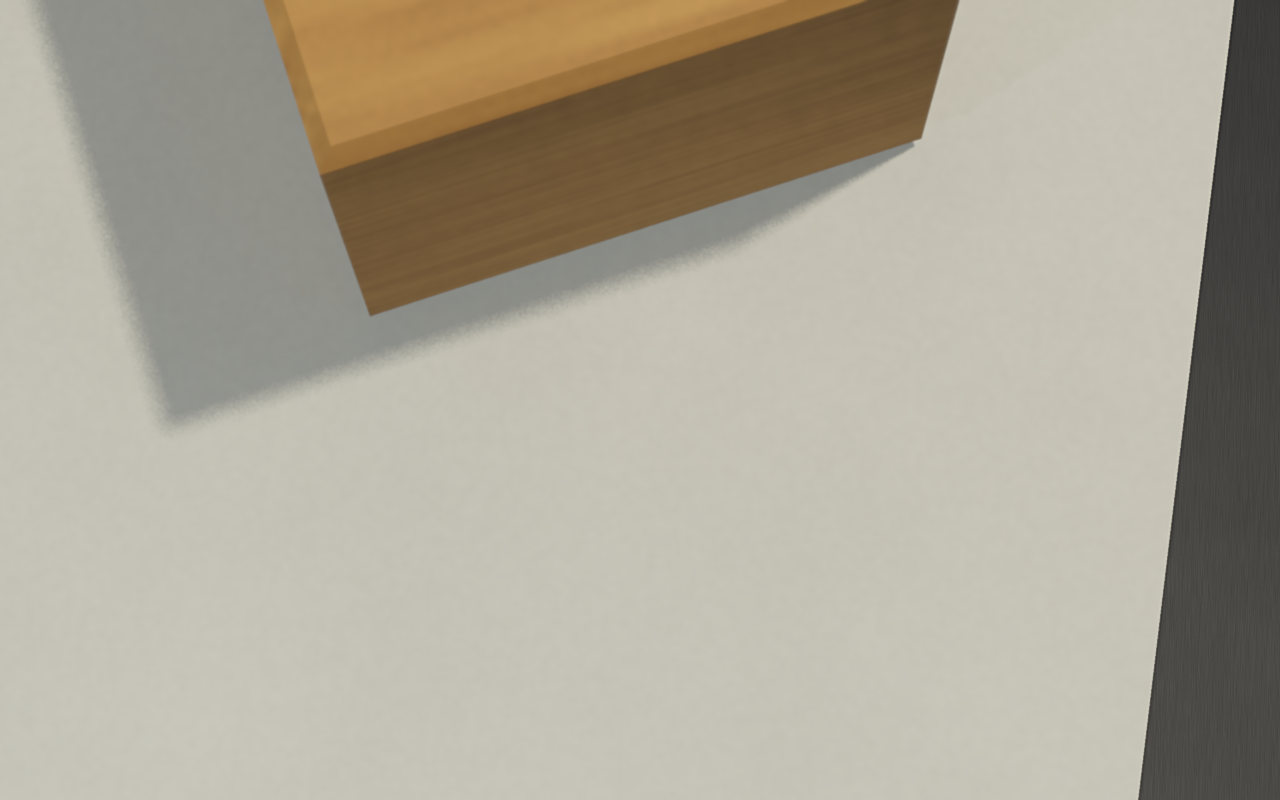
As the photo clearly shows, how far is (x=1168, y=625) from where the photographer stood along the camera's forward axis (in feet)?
4.90

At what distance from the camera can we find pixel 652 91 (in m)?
0.22

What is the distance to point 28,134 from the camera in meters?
0.25

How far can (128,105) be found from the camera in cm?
25.5

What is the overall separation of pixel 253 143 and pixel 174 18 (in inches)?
0.43

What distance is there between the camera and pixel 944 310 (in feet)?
0.83

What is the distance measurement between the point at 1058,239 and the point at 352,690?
5.9cm

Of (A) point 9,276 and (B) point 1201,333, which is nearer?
(A) point 9,276

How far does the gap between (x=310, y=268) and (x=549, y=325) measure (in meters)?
0.02

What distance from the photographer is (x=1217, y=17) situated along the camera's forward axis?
0.26 m

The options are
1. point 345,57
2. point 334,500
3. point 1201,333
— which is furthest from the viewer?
point 1201,333

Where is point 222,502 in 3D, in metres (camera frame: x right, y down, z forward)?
(-0.029, 0.007, 0.249)

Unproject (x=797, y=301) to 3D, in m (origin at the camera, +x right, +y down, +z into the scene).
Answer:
(0.011, -0.007, 0.252)

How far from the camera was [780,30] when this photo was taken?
21.5cm

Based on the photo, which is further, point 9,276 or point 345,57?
point 9,276

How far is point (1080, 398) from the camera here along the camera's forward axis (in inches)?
9.86

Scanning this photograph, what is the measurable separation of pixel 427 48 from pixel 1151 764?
4.267ft

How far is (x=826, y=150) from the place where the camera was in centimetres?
24.7

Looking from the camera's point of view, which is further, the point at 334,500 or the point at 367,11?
the point at 334,500

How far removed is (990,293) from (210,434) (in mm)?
55

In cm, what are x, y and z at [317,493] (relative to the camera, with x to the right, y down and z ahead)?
(-2.2, 0.7, 24.9)

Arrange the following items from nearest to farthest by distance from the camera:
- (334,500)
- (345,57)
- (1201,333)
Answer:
(345,57), (334,500), (1201,333)
